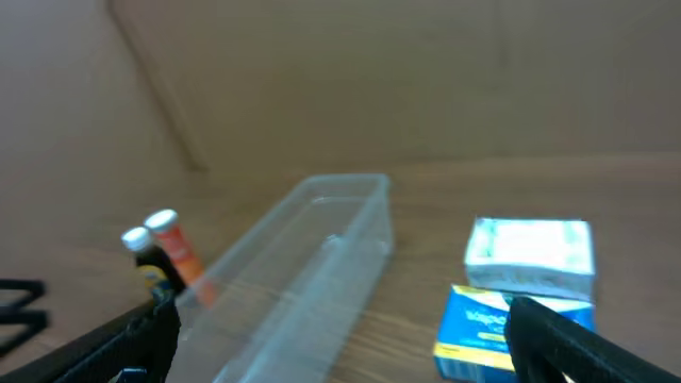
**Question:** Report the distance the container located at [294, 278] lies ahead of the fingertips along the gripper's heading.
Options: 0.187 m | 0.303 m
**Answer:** 0.303 m

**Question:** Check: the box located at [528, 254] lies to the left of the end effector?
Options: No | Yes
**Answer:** No

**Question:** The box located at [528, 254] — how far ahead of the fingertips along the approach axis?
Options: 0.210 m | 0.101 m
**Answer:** 0.210 m

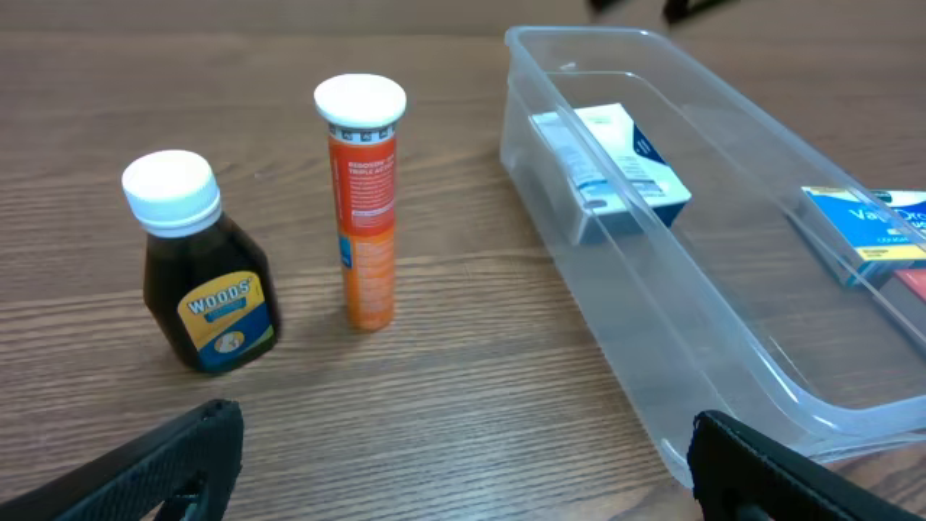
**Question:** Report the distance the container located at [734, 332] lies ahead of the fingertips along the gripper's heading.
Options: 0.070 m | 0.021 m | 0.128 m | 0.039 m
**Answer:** 0.070 m

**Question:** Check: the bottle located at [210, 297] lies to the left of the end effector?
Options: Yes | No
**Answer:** Yes

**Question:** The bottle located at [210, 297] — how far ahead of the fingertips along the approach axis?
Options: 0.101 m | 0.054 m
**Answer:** 0.101 m

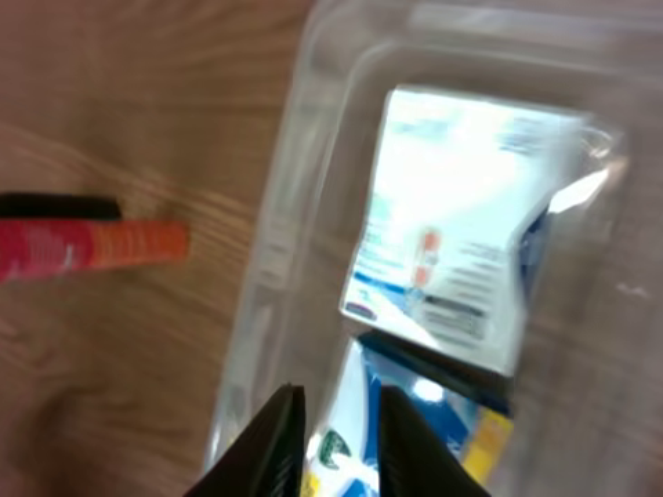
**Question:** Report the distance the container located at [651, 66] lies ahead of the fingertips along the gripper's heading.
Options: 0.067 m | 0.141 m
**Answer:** 0.141 m

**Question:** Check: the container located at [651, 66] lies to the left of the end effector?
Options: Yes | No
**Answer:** No

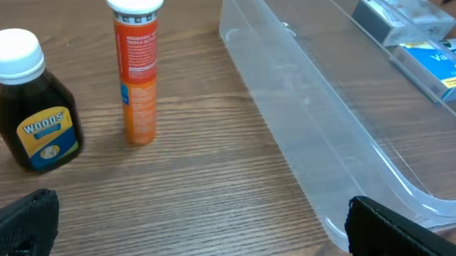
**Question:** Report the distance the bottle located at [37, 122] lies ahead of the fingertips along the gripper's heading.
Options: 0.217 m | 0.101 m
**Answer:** 0.101 m

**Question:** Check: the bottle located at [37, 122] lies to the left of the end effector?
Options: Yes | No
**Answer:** Yes

